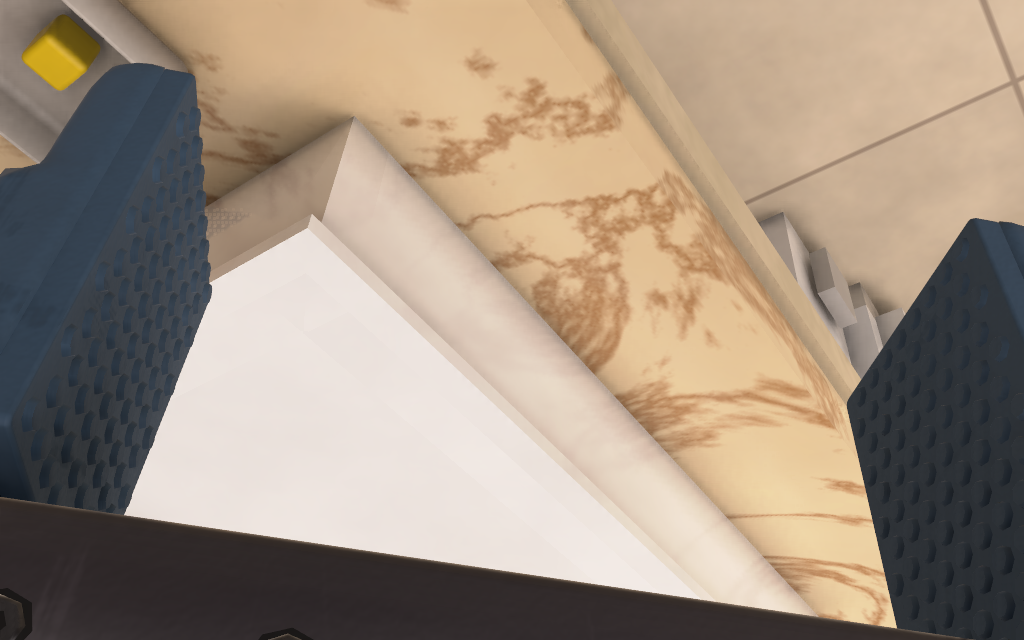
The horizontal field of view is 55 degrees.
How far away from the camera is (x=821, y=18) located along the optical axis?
1449mm

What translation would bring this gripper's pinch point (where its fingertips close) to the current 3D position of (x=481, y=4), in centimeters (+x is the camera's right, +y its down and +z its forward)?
(-2.2, -15.2, 36.4)

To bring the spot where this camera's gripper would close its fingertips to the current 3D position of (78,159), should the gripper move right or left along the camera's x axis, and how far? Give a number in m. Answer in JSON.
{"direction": "left", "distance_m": 0.051}

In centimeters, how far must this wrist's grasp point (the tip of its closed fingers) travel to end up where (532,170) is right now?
44.4

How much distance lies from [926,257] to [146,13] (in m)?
1.569

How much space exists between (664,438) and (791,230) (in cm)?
107.1

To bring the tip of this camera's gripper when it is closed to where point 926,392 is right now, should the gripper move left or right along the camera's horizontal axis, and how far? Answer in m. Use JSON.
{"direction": "right", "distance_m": 0.046}

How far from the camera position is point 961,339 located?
119 millimetres

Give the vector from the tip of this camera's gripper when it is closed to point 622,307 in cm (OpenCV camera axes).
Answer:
(6.6, 0.0, 51.2)

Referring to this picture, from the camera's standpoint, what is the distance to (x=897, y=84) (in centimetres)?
151.9

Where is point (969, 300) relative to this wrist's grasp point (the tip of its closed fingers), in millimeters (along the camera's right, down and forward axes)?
(49, 6, -12)

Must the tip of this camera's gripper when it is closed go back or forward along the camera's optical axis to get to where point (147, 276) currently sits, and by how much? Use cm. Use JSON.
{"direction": "back", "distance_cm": 2.6}

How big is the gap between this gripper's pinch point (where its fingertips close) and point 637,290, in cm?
50.6

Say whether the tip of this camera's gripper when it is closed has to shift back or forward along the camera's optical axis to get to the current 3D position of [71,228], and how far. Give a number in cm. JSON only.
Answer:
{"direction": "back", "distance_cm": 3.8}

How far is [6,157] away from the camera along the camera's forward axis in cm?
58.5

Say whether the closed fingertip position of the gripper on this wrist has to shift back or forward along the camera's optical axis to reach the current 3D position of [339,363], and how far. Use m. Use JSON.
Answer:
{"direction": "forward", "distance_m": 0.371}

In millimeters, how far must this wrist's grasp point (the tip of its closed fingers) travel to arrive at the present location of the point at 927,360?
48

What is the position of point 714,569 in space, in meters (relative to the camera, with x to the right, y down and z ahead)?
(0.154, 0.190, 0.744)

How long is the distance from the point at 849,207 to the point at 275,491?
1.358 m

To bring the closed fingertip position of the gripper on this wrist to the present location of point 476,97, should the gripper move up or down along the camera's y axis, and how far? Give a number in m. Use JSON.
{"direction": "up", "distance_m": 0.114}
